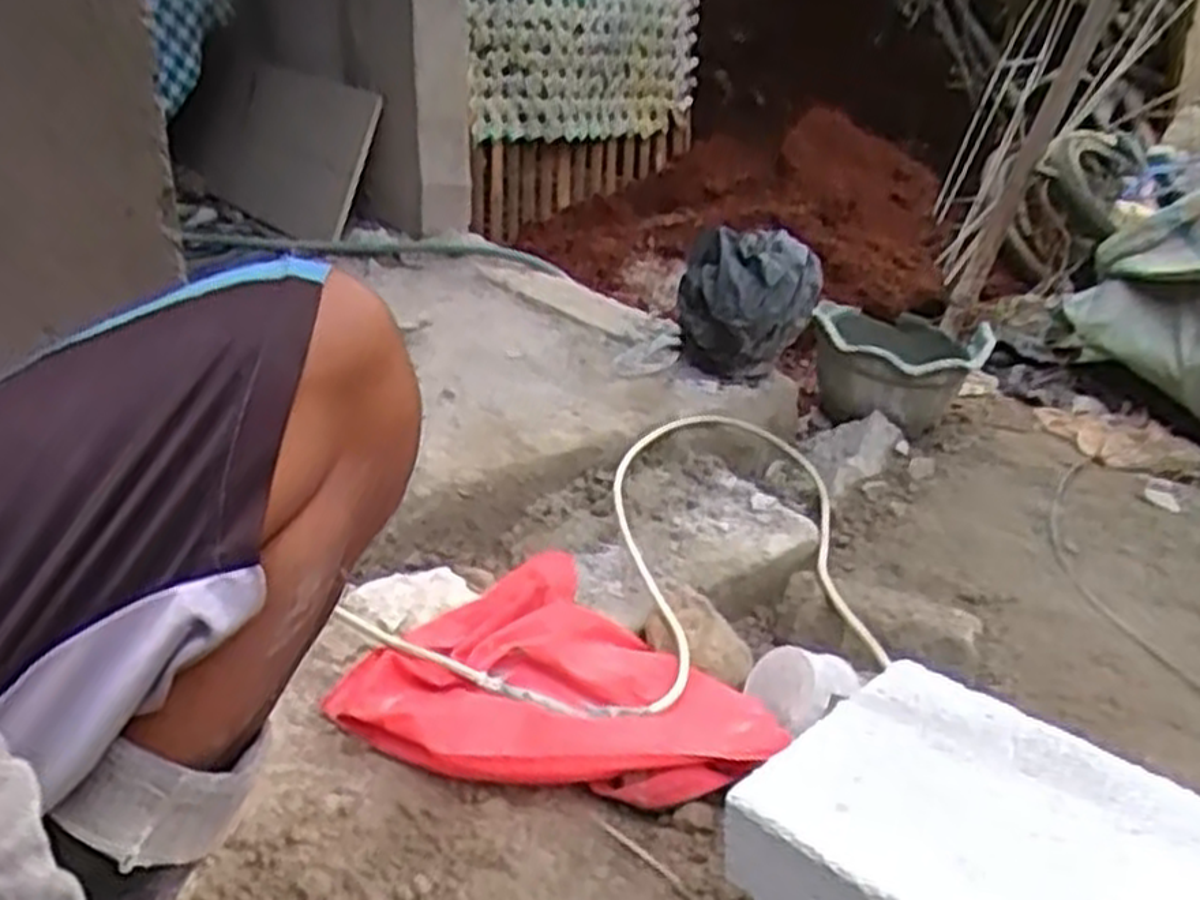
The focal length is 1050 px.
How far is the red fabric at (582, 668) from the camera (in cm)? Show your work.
Edges: (321, 707), (789, 740)
True size ≈ 40.0 cm
Size in pixels = √((789 − 321)² + (740 − 707)²) = 469 px
Depth = focal length × true size ÷ size in pixels = 1050 × 40.0 ÷ 469 = 89.6 cm
